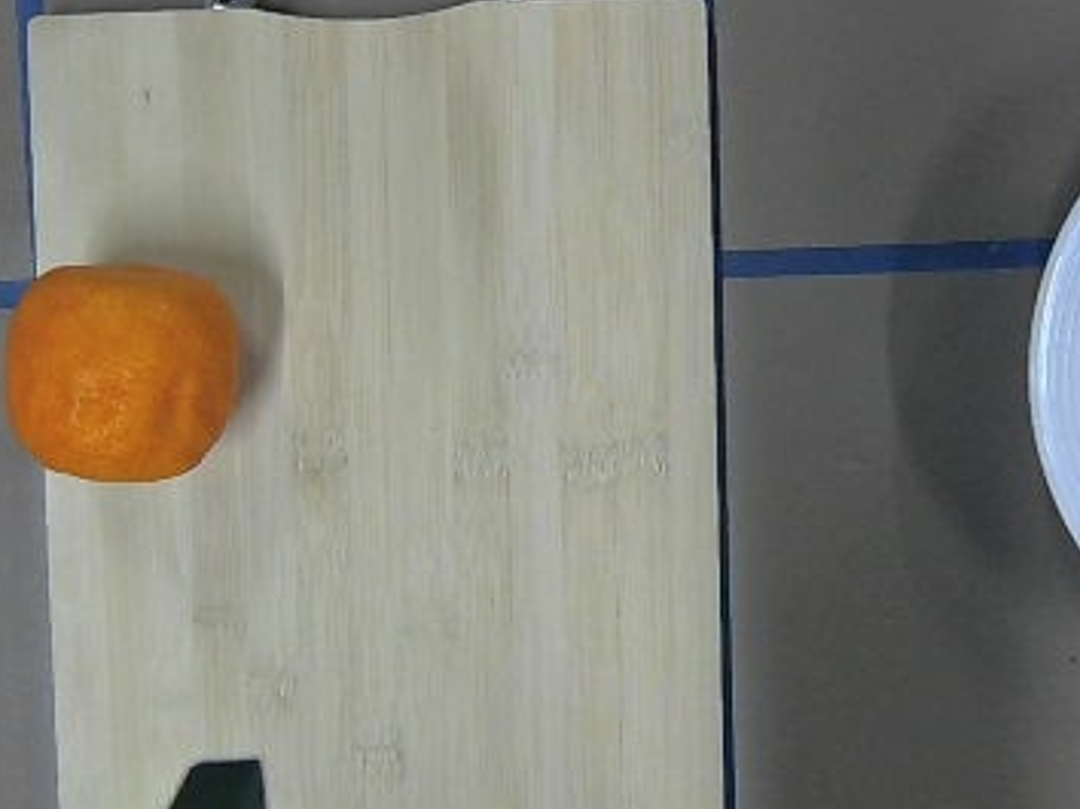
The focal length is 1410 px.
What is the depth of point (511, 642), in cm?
50.9
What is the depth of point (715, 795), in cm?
50.9
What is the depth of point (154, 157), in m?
0.51
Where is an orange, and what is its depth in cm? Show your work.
Position in the image: (123, 355)
Edge pixels: (7, 372), (239, 372)
Size in pixels = 239 - 7 = 232 px
Actual size ≈ 7.1 cm
Distance from the camera = focal length * actual size / size in pixels = 1410 * 7.1 / 232 = 43.2 cm
